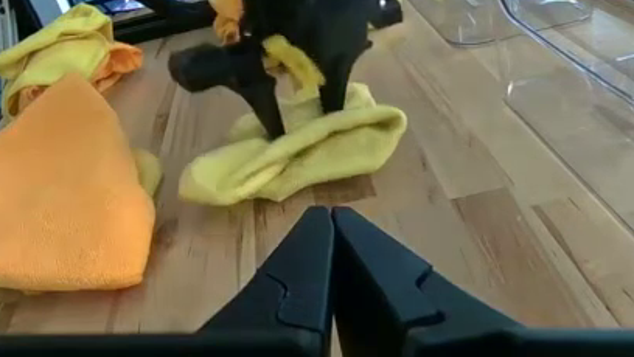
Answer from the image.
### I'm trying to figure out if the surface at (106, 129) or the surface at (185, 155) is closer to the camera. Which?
surface at (106, 129)

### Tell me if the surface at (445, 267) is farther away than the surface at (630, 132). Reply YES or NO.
NO

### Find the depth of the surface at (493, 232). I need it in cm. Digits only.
31.5

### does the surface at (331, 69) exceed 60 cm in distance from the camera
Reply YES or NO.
NO

